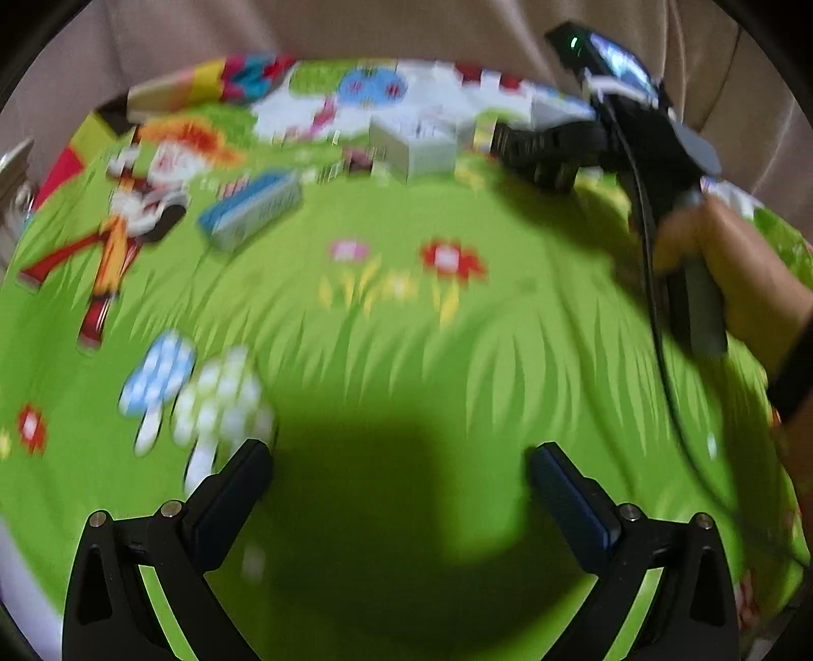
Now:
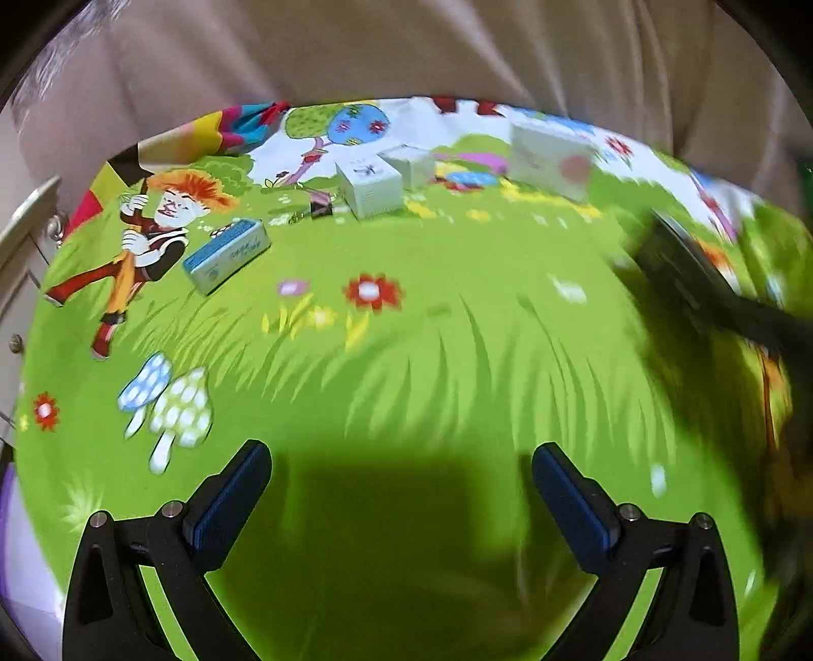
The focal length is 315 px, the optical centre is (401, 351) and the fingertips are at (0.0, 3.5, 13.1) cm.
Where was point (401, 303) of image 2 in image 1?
[487, 274]
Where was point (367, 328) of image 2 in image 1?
[458, 301]
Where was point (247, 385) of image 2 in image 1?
[320, 372]
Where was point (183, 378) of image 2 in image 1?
[215, 363]
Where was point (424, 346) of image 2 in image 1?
[525, 324]
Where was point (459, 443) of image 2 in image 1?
[574, 433]
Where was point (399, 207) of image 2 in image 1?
[449, 171]
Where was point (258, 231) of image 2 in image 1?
[292, 184]
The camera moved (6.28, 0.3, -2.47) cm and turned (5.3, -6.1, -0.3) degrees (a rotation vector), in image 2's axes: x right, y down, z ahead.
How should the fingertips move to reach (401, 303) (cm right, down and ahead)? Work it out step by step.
In image 1: (487, 274)
Lens distortion: small
With the camera's turn undone = (487, 274) rotated by (-5.3, 6.1, 0.3) degrees = (523, 303)
Disparity in x = 523 - 401 = 122 px
Pixels from centre = 523 - 401 = 122 px
Depth = (focal length * move right - pixels from centre * move ahead) / disparity = (315 * 6.28 - 122 * (-2.47)) / 122 = (1978.2 - (-301.34)) / 122 = 2279.54 / 122 = 18.7 cm
Right of the camera = (x - centre x) * depth / focal length = (401 - 401) * 18.7 / 315 = 0.0 cm
Down from the camera = (y - centre y) * depth / focal length = (303 - 351) * 18.7 / 315 = -2.8 cm
Offset = (right, down, depth) - fingertips = (0.0, -2.8, 18.7) - (0.0, 3.5, 13.1) = (0.0, -6.3, 5.6) cm
Between the fingers? no
